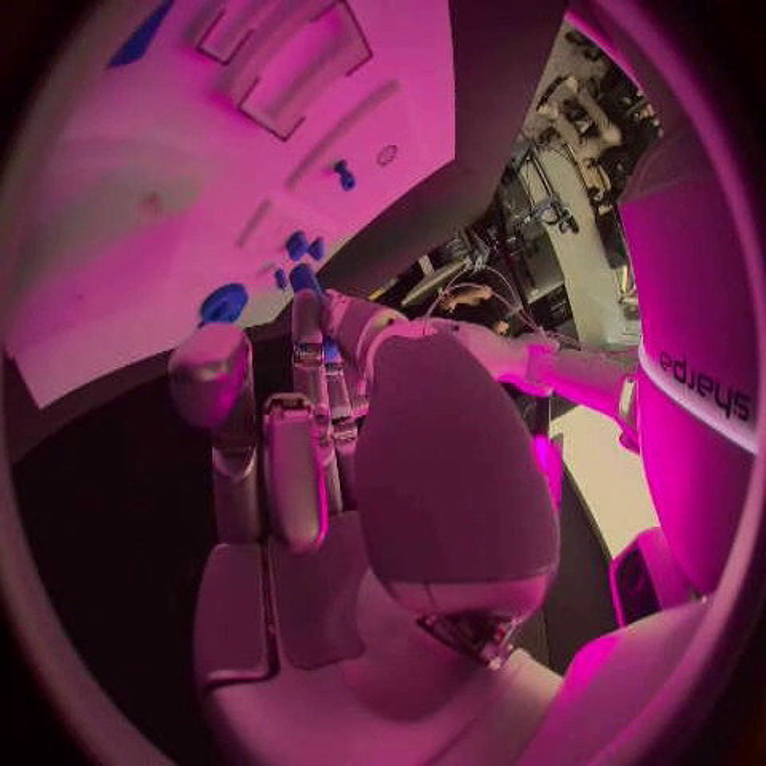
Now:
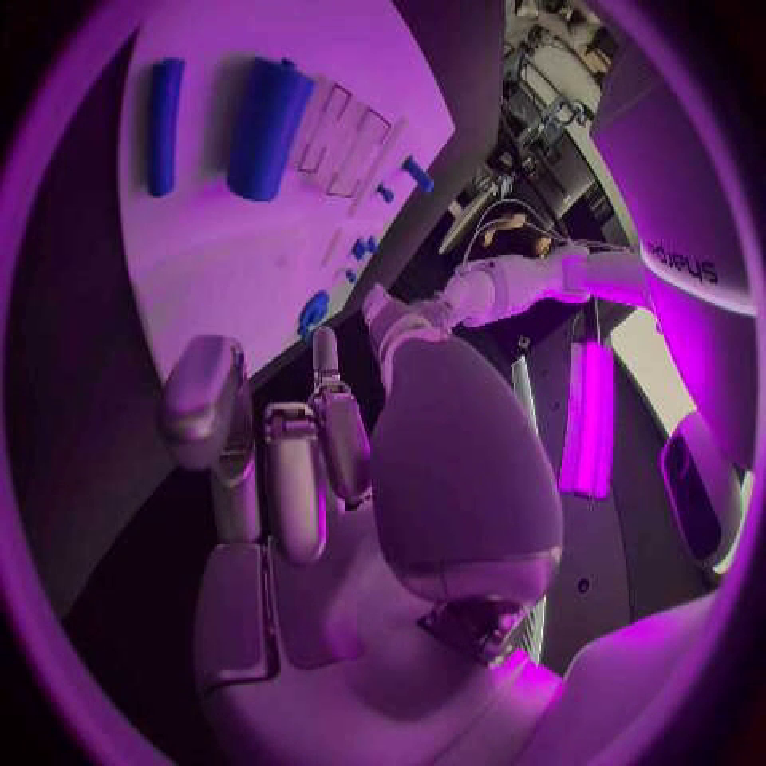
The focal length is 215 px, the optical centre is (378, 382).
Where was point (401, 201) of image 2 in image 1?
[368, 212]
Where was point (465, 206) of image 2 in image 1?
[436, 268]
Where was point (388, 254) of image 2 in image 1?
[339, 278]
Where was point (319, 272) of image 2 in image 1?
[234, 253]
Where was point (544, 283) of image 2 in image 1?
[508, 364]
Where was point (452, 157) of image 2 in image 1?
[440, 193]
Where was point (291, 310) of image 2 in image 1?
[186, 291]
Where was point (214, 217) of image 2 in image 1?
out of view
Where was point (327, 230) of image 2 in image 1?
[249, 192]
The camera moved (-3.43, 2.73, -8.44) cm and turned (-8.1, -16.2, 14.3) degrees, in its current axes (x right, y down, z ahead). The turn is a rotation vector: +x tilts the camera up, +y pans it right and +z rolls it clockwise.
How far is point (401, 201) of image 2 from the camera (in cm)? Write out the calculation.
In image 1: (368, 212)
Lens distortion: too large to triangulate
Depth by eye: about 31.5 cm
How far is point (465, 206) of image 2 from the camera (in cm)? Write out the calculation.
In image 1: (436, 268)
Lens distortion: too large to triangulate
Depth by eye: about 139.4 cm
